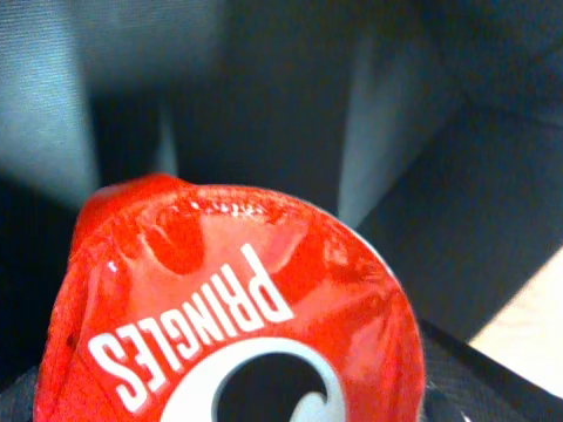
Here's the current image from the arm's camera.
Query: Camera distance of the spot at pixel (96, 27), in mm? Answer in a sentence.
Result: The spot at pixel (96, 27) sits 109 millimeters from the camera.
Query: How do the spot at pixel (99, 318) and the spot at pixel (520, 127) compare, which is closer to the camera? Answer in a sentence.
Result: Weighing the spot at pixel (99, 318) against the spot at pixel (520, 127) for camera distance, the nearer is the spot at pixel (99, 318).
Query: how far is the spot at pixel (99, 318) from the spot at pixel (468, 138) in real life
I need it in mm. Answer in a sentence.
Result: The Euclidean distance from the spot at pixel (468, 138) to the spot at pixel (99, 318) measures 192 millimeters.
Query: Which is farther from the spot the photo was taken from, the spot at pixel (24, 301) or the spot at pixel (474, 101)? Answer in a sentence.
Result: When the spot at pixel (24, 301) and the spot at pixel (474, 101) are compared by camera distance, the farther is the spot at pixel (474, 101).
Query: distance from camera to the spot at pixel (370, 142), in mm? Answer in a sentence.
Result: The spot at pixel (370, 142) is at a depth of 192 millimeters.
